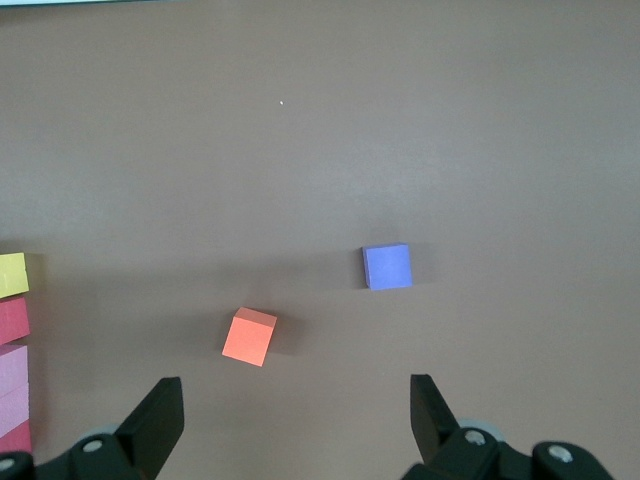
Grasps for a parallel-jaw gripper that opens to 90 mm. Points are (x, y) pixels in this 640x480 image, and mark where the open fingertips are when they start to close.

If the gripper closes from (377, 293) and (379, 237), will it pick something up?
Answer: Yes

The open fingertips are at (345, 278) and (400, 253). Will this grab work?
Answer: No

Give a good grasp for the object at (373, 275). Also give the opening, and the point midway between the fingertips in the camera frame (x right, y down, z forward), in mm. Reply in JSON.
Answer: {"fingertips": [[358, 267], [412, 261]], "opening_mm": 80, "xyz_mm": [93, 34, 571]}

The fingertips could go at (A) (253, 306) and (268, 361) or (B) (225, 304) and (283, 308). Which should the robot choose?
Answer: A

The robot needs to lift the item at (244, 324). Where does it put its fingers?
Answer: [[226, 327], [277, 342]]

